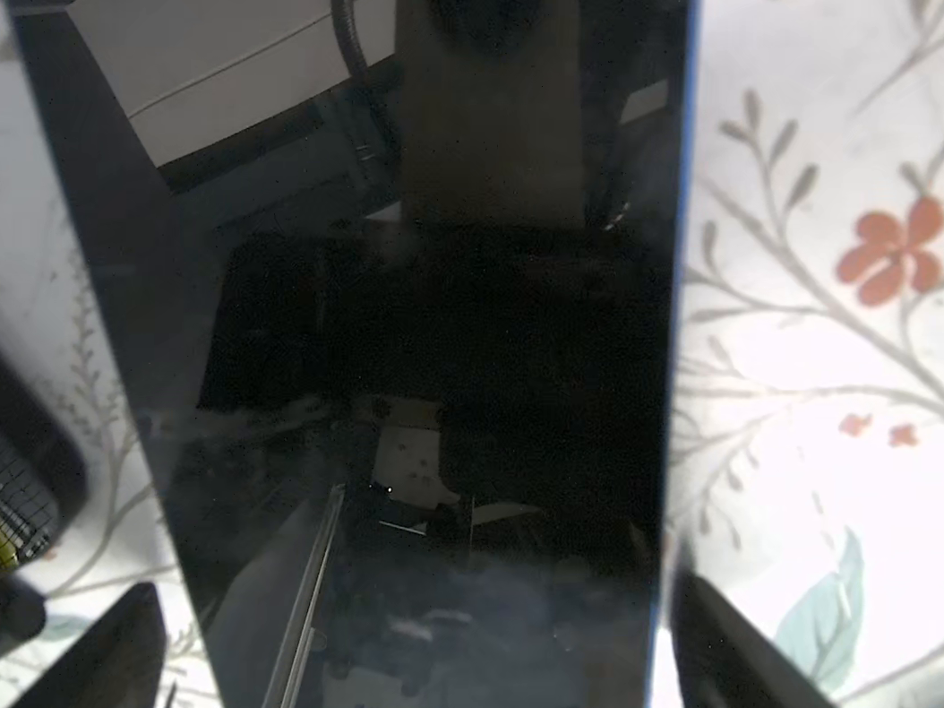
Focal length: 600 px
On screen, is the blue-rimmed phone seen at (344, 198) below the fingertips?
No.
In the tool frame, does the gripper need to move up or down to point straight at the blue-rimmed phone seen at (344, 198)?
Up.
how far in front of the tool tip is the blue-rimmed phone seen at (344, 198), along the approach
0.9 centimeters.
